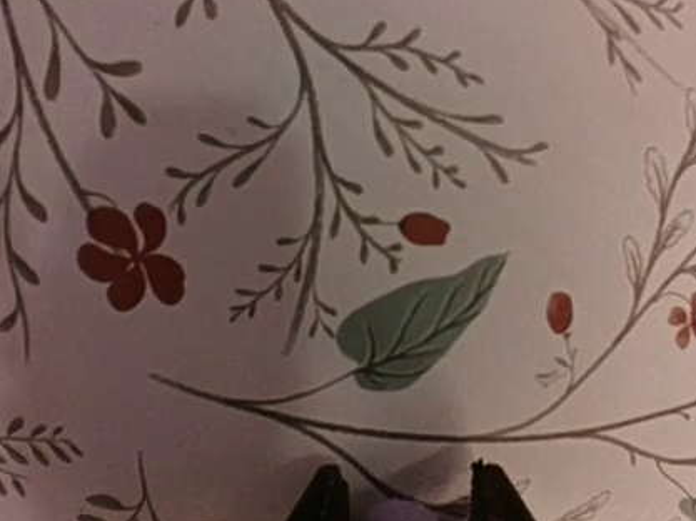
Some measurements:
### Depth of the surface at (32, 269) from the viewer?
3.5 inches

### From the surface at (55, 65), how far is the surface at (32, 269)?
1.4 inches

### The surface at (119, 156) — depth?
3.4 inches

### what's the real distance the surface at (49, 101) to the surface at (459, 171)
2.8 inches

